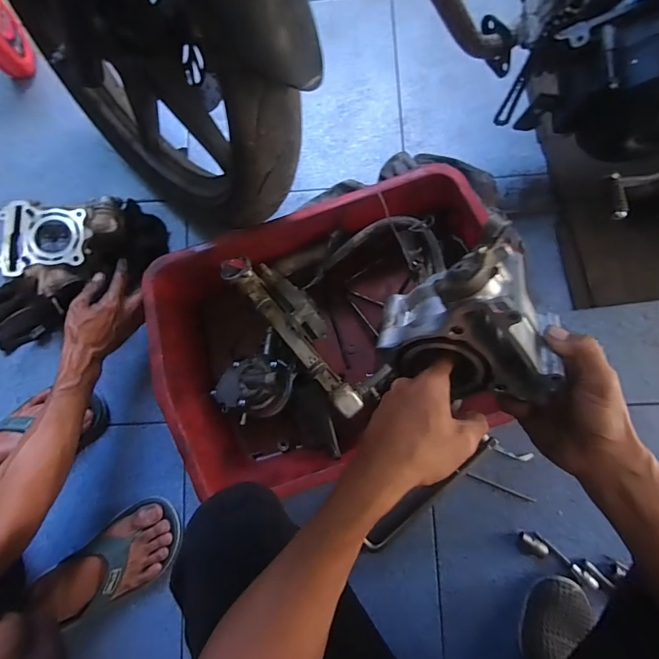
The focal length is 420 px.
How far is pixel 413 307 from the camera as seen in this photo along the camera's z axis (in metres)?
0.400

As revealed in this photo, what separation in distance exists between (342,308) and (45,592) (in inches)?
23.33

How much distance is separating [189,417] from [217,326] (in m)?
0.172

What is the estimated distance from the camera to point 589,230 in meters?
0.689

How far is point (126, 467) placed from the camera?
71.0 centimetres

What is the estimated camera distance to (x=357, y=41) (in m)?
0.803

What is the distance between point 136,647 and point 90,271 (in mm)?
611

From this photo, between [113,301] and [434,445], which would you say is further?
[113,301]

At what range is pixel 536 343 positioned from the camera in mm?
348

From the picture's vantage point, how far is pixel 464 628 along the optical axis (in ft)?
2.102

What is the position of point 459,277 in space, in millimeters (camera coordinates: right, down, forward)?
(97, -39, 311)

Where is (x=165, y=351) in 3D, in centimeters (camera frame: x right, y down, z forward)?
(-22.9, 3.0, 58.4)

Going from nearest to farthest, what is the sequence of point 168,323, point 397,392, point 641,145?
point 397,392
point 641,145
point 168,323

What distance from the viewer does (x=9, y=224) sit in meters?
0.648

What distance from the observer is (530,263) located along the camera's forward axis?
72.3 cm

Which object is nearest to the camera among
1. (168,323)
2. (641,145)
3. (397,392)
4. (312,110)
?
(397,392)

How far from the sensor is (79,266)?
65.2 cm

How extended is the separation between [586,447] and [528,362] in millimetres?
87

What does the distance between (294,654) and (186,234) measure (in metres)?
0.656

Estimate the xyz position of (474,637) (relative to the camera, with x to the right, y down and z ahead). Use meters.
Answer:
(0.218, 0.463, 0.639)

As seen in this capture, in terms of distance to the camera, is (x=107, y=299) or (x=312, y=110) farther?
(x=312, y=110)

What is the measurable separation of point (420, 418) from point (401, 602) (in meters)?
0.476

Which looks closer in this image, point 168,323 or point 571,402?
point 571,402
